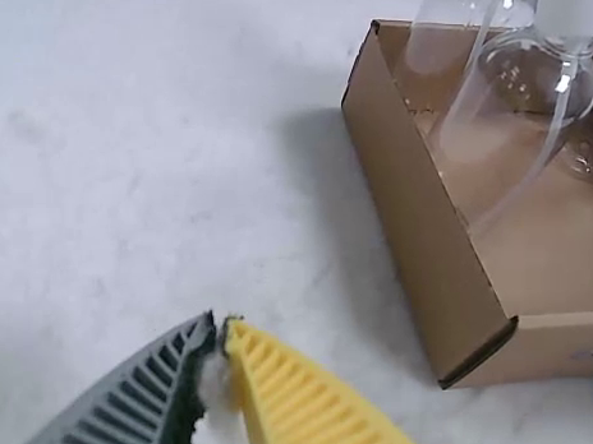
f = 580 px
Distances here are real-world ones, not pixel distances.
How far is it from the point at (124, 92) over to the point at (165, 203)? Round it. 3 inches.
When you look at this photo, can you tell me which of the two, the point at (124, 92) or the point at (234, 244), is positioned farther away from the camera that took it? The point at (124, 92).
What's the range from the camera to the point at (270, 135)? Round it. 11 inches.
If I'm looking through this camera, how far away is the point at (482, 385)? Round it. 9 inches.
Which one is more in the foreground, the point at (100, 355) or the point at (312, 183)? The point at (100, 355).
how far away is the point at (482, 385) from the point at (270, 135)
Round it. 6 inches.
